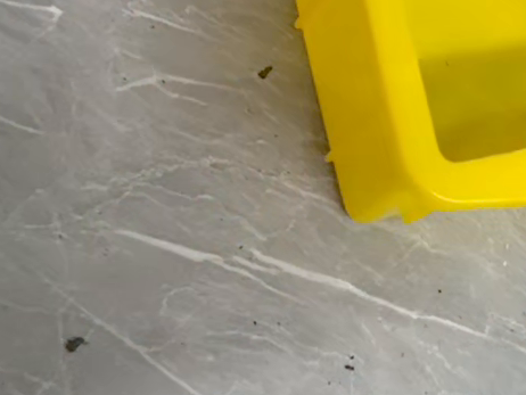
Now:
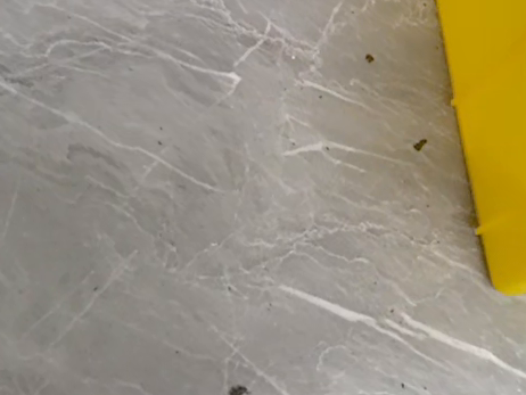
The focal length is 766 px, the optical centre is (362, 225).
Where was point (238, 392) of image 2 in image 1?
[75, 343]
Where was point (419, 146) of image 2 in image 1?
[264, 73]
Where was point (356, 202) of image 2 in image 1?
[197, 136]
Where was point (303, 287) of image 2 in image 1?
[142, 229]
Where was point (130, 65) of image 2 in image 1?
out of view
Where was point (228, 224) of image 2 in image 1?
[55, 169]
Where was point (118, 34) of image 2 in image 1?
out of view
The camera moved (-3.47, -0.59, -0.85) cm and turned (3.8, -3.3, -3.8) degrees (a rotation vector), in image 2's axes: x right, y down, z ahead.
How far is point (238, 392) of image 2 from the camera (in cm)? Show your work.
In image 1: (75, 343)
Lens distortion: small, but non-square pixels can throw off triangulation
Depth ≈ 23.0 cm
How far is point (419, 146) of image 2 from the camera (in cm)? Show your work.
In image 1: (264, 73)
Lens distortion: small, but non-square pixels can throw off triangulation
Depth ≈ 26.4 cm
